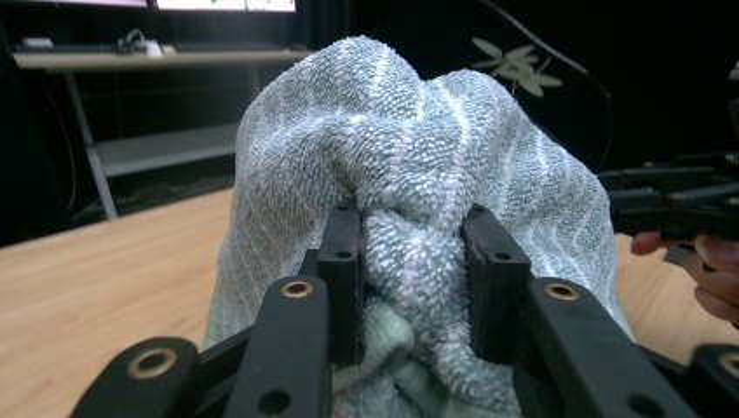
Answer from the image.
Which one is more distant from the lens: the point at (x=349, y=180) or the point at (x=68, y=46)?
The more distant is the point at (x=68, y=46).
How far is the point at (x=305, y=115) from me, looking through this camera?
The point at (x=305, y=115) sits about 10.5 centimetres away.
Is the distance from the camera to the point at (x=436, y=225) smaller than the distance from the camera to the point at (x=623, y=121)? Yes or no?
yes
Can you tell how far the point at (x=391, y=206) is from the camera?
I'd estimate 9.2 centimetres.
